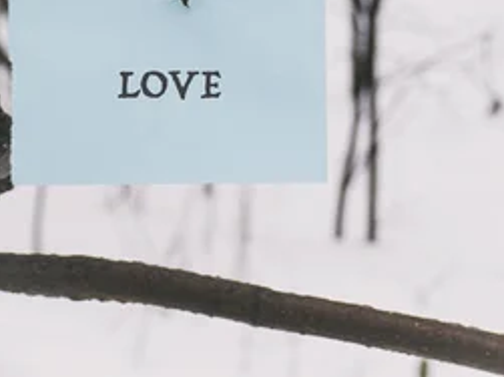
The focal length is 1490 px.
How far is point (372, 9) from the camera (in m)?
0.578
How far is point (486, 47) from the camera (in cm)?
59.4
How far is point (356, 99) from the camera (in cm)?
57.4
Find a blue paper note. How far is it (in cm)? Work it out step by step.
Location: (169, 51)
Edges: (13, 51), (322, 55)
Apparent size = √((322 − 13)² + (55 − 51)²) = 309 px
Actual size ≈ 10.4 cm
Depth = focal length × actual size / apparent size = 1490 × 10.4 / 309 = 50.1 cm
